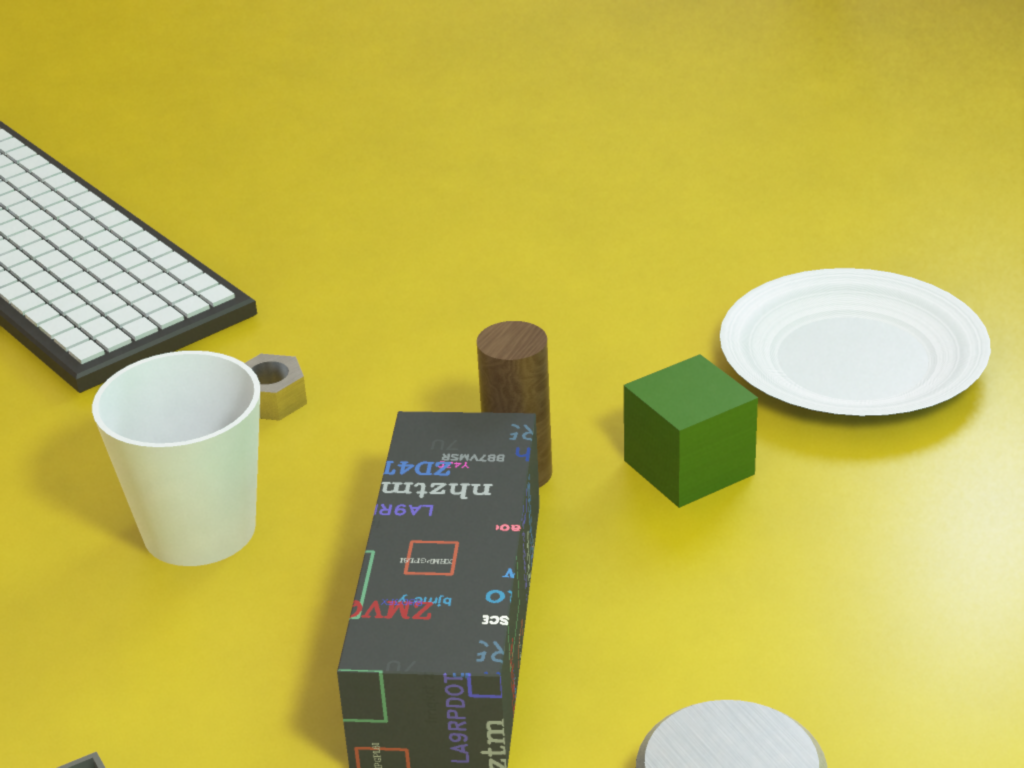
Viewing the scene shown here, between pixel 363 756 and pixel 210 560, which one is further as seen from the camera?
pixel 210 560

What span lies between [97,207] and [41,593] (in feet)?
1.28

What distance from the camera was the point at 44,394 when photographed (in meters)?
1.18

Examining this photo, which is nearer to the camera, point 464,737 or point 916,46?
point 464,737

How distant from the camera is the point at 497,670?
34.05 inches

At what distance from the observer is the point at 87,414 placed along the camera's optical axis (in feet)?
3.79

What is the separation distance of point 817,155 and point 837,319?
0.736 ft

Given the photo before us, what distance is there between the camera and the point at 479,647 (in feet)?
2.88

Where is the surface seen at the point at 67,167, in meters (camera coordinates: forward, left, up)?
(1.419, 0.328, 0.160)

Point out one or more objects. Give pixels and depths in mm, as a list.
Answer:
- box (443, 594): 909 mm
- cube (690, 430): 1032 mm

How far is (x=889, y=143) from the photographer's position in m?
1.40

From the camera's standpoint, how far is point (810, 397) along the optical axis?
3.673ft

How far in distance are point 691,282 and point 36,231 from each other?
447 millimetres

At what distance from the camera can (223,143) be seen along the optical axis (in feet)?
4.73

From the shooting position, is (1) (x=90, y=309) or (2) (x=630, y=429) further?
(1) (x=90, y=309)

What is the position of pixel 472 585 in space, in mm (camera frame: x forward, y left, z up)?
(914, 19, -96)

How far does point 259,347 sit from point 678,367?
0.28 metres

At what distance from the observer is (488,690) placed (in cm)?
86.8
